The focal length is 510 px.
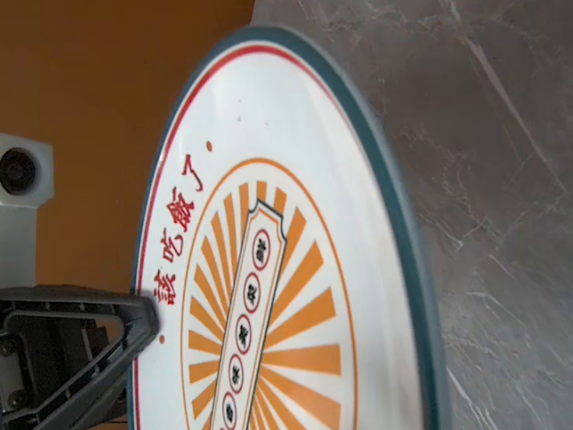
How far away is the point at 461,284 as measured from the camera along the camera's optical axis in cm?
29.5

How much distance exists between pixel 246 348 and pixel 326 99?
0.08m

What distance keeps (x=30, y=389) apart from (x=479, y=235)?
0.24 meters

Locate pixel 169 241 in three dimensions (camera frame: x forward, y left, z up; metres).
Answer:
(0.204, 0.044, -0.010)

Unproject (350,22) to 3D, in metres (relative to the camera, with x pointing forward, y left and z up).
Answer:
(0.473, -0.061, 0.163)

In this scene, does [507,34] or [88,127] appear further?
[88,127]

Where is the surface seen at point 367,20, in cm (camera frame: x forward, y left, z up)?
(44.7, -7.2, 15.6)

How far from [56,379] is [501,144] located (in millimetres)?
257

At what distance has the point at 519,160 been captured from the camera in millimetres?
279

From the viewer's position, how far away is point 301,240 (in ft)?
0.42

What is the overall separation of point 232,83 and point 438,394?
0.349 ft

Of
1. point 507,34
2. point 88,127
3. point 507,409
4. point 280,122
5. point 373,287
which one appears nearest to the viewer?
point 373,287

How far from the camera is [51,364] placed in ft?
0.77

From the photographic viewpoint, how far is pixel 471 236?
0.30 m

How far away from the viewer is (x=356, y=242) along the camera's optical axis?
100mm

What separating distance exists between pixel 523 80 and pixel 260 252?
21.7 cm

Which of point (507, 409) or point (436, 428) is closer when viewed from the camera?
point (436, 428)

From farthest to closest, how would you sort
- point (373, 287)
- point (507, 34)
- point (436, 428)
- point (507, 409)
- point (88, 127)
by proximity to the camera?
point (88, 127) > point (507, 34) > point (507, 409) > point (373, 287) > point (436, 428)

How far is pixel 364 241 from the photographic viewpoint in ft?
0.32

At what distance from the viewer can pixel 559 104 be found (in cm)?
26.4

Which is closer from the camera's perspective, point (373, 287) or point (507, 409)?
point (373, 287)

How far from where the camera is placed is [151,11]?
69.1 centimetres

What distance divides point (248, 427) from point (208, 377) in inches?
1.34
